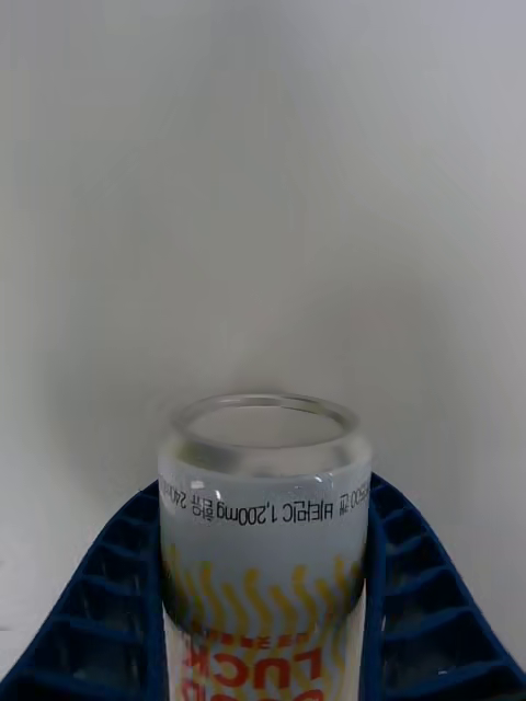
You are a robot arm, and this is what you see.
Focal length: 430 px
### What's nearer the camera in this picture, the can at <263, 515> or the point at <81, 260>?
Looks like the can at <263, 515>.

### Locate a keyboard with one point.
I can't spot any keyboard.

